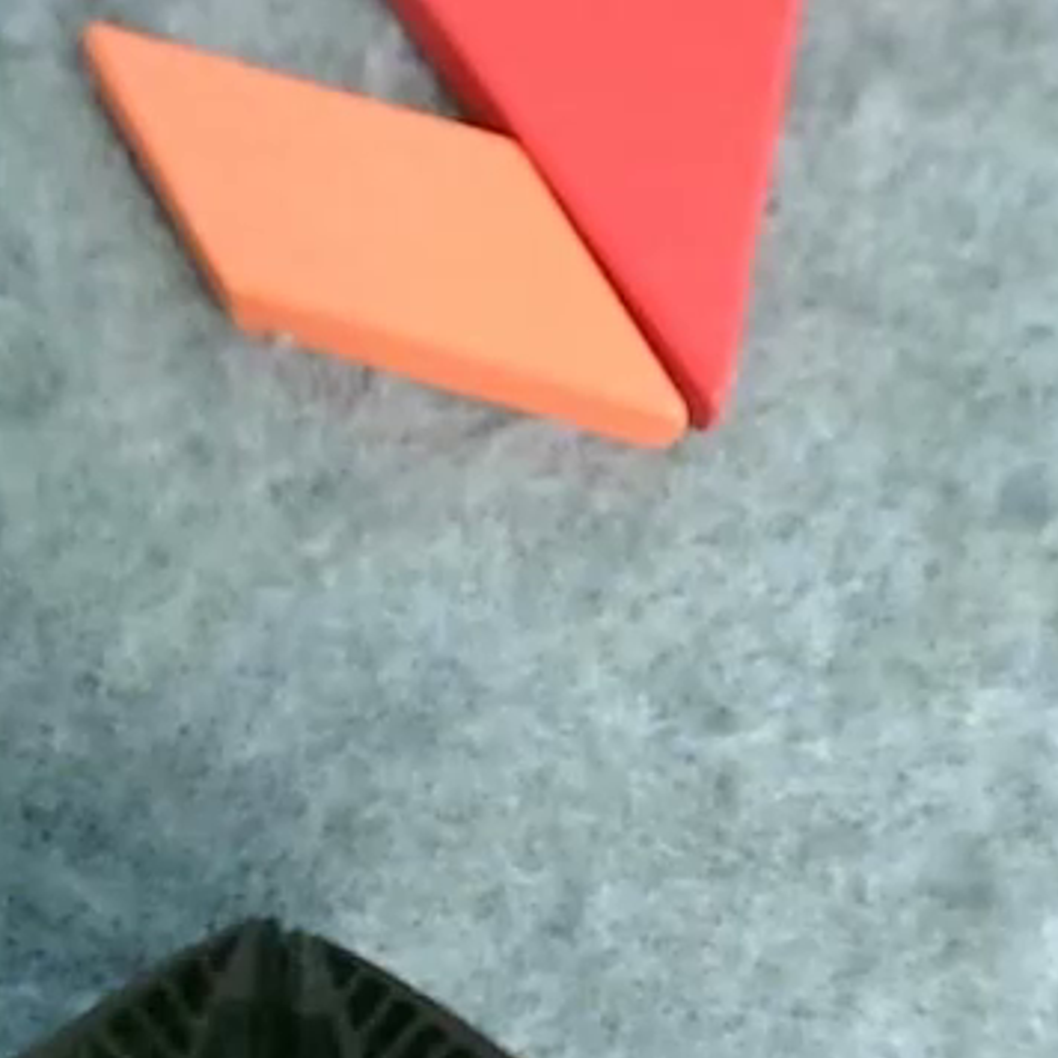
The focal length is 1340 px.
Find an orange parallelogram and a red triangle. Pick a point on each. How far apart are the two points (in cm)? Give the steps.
Orange parallelogram: at (393, 236), depth ~ 13.7 cm
Red triangle: at (646, 102), depth ~ 14.1 cm
Difference across the image ~ 3.1 cm
Depth difference = 14.1 - 13.7 = 0.4 cm
Distance = sqrt(difference across the image**2 + depth difference**2) = sqrt(3.1**2 + 0.4**2) = 3.1 cm
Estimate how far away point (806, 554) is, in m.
0.142
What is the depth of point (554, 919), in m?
0.137
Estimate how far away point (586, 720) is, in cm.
14.0
